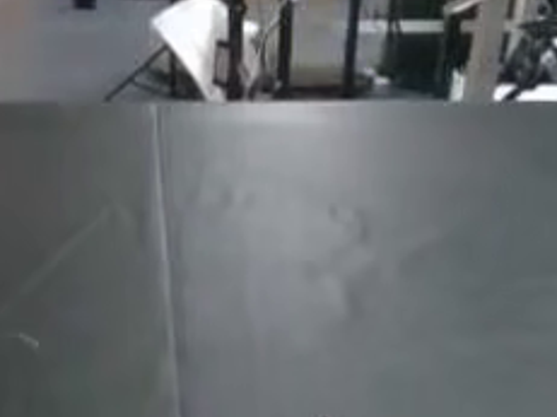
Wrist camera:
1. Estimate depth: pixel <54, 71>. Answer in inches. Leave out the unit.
159
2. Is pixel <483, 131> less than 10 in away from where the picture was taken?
no
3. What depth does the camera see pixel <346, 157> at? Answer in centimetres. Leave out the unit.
61
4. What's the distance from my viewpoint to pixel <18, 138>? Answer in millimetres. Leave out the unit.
623
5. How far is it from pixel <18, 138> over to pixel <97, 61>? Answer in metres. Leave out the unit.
3.81
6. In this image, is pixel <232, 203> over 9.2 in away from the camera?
yes
